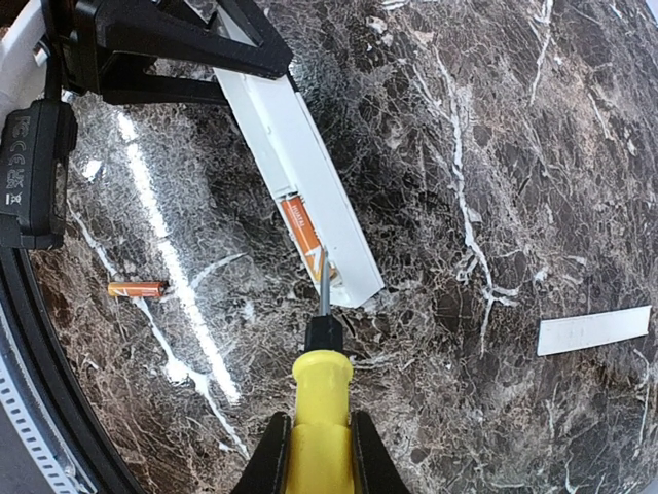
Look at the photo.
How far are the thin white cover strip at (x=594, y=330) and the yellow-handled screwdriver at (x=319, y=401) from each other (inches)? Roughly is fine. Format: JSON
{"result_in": 11}
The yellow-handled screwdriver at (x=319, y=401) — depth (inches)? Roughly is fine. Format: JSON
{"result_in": 3}
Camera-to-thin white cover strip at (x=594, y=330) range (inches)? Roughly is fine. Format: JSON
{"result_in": 9}
